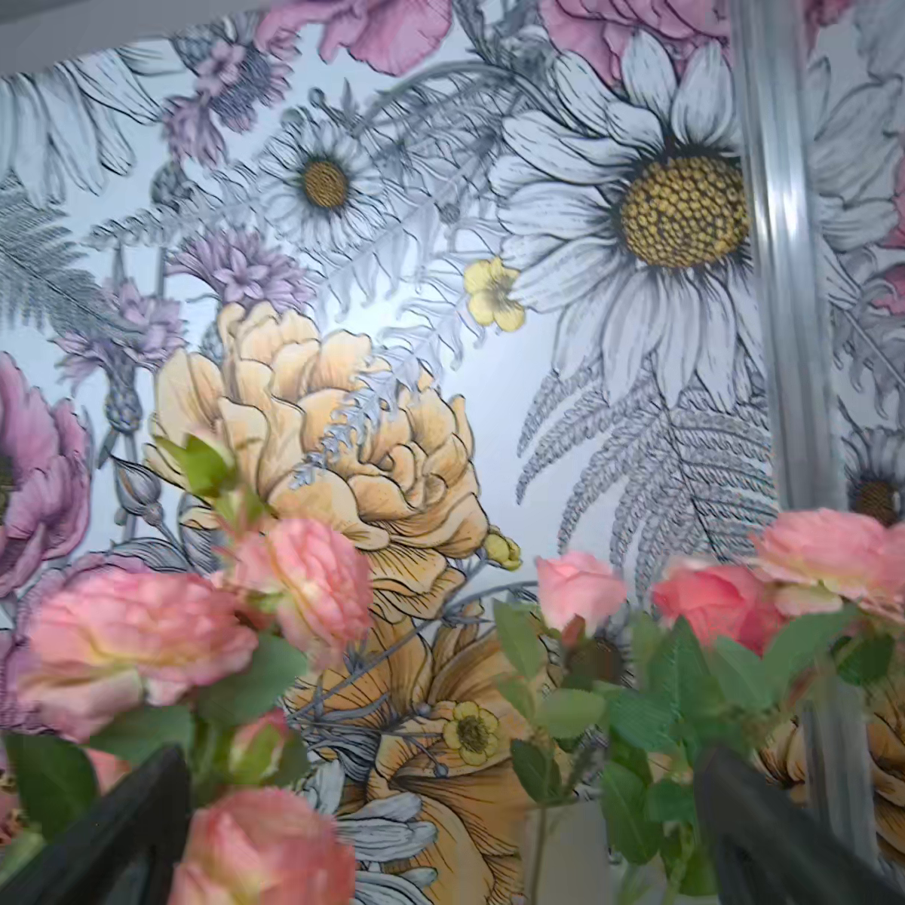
- Could you tell me the width of the pink rose at x=132, y=639 (centimetres)? Answer in JSON.
- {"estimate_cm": 4.6}
- Work out how far the pink rose at x=132, y=639 is from the camera's viewpoint. Report lengths in centimetres. Answer in JSON.
- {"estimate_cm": 16.9}
- Could you estimate how far the pink ruffled bloom at x=720, y=598 is from the camera (centimetres)? Answer in JSON.
- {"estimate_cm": 28.9}
